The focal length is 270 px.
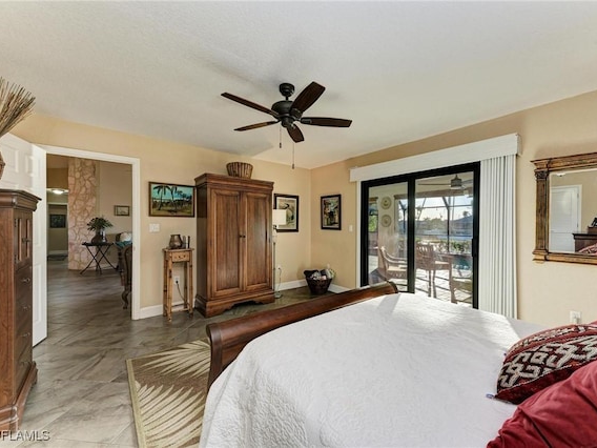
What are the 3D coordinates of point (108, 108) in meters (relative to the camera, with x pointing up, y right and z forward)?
(1.20, -1.96, 2.91)

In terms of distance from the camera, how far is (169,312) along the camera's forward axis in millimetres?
3581

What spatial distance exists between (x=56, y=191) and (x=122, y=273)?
679 cm

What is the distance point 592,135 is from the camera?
2.29 meters

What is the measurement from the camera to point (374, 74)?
213 centimetres

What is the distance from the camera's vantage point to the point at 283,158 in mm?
4800

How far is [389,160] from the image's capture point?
4064 millimetres

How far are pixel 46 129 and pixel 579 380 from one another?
4557 millimetres

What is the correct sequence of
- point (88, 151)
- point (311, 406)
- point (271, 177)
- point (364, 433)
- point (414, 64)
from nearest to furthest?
point (364, 433)
point (311, 406)
point (414, 64)
point (88, 151)
point (271, 177)

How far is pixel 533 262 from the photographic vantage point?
2.64 m

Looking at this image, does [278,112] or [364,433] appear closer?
[364,433]

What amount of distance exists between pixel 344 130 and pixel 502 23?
1.96 metres

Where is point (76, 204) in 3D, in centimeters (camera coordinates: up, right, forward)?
(50, -570, 725)

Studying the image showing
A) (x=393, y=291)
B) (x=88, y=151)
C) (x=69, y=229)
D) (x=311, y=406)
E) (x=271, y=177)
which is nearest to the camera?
(x=311, y=406)

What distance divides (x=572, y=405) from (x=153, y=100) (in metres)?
3.36

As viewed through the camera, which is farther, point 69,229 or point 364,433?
point 69,229

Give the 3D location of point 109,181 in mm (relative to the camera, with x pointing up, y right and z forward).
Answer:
(1155, -5067, 7549)

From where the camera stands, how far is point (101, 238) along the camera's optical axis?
23.2ft

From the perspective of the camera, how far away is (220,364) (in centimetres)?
146

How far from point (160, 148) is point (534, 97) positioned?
4.45 m

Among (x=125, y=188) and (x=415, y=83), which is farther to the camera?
(x=125, y=188)

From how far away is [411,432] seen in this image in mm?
756

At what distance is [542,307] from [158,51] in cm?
407
